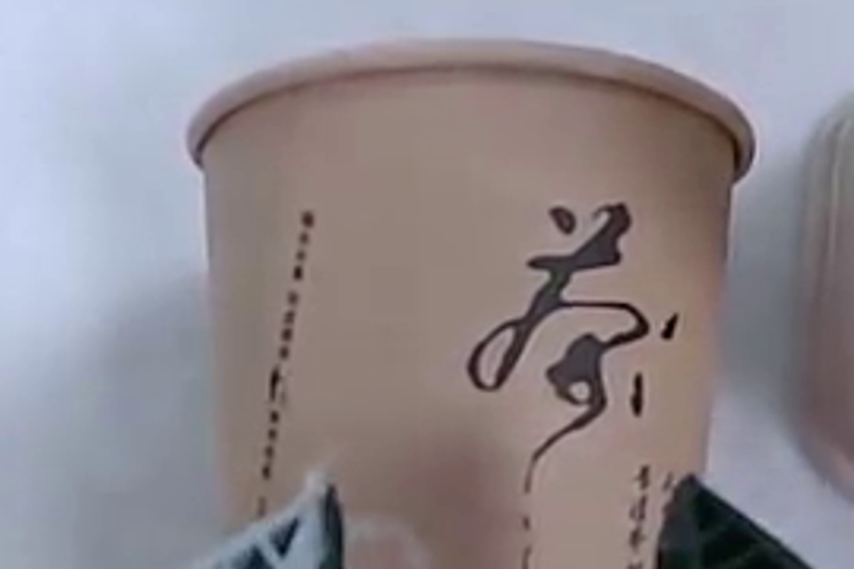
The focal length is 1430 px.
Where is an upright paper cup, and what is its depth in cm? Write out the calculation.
Location: (469, 298)
Endpoints: (219, 448), (706, 448)
Size in pixels = 706 - 219 = 487 px
True size: about 5.2 cm
Depth = focal length * true size / size in pixels = 1430 * 5.2 / 487 = 15.3 cm
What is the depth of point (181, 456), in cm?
22.0
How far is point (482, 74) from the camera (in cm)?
14.6
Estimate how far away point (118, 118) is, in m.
0.240
